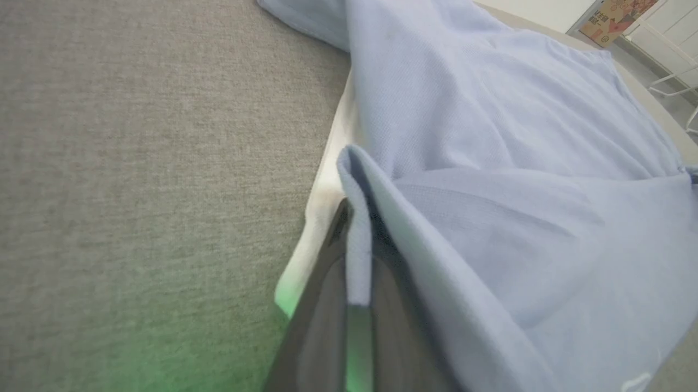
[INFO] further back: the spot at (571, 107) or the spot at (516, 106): the spot at (571, 107)
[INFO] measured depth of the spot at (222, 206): 92mm
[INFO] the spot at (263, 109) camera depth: 116mm
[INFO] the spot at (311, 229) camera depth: 97mm
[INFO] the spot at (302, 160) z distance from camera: 110mm
